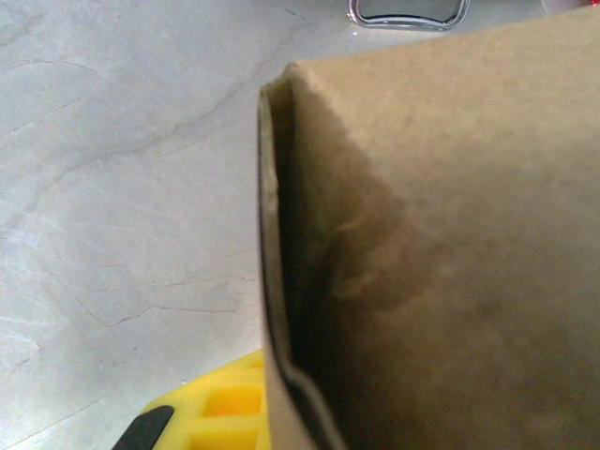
Question: What's the depth of the surface at column 267, row 57 in this frame? Reply in plain English.
Answer: Close to 29.7 cm.

Question: Estimate how far from the lens the surface at column 145, row 352 is. Reply in plain English.
Answer: Maybe 26.9 cm.

Question: Report the depth value at the surface at column 95, row 21. Reply in plain English.
Answer: About 27.9 cm from the camera.

Question: Tell me how far it is between the surface at column 267, row 57 and the surface at column 95, row 21. Reply in plain English.
Answer: The distance is about 13.4 cm.

